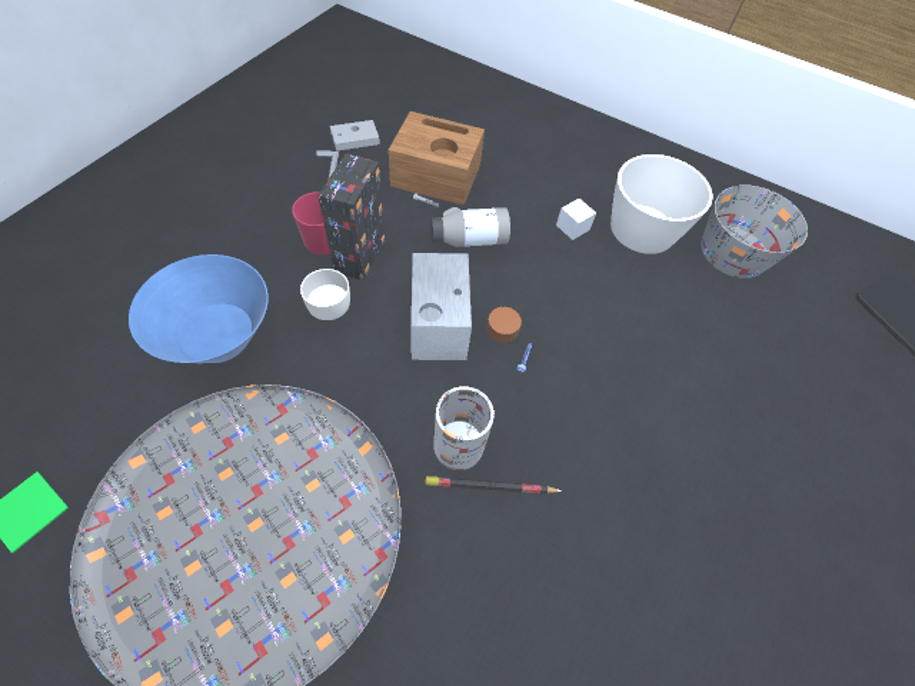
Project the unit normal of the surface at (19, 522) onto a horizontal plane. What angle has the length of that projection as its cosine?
90 degrees

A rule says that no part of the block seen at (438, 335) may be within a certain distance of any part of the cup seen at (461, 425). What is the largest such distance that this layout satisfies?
0.074 m

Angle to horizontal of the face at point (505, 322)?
0 degrees

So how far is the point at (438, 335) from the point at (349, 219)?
0.152 m

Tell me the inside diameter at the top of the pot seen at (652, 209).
0.108 m

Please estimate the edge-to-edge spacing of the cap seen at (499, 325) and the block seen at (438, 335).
0.025 m

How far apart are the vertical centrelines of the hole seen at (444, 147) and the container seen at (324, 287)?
0.245 m

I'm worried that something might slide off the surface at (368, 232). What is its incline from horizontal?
90 degrees

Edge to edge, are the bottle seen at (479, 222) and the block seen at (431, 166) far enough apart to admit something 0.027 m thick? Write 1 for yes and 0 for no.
1

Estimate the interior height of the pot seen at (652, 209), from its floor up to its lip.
0.070 m

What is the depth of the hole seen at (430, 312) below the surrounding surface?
0.008 m

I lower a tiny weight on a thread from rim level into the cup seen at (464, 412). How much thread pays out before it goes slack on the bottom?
0.073 m

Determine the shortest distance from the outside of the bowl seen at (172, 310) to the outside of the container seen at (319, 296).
0.041 m

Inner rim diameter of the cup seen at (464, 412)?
0.046 m

